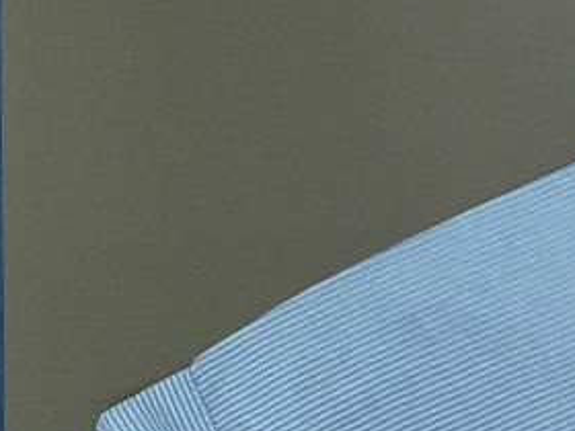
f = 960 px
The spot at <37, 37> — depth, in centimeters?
Its depth is about 38.7 cm.
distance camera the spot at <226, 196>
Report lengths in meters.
Close to 0.381 m.
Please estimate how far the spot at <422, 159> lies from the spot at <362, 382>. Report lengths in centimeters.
approx 9.2 cm
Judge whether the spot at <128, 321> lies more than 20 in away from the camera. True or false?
False.
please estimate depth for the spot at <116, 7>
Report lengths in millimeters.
It's about 392 mm away.
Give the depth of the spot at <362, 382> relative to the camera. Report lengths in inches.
Around 14.5 in.
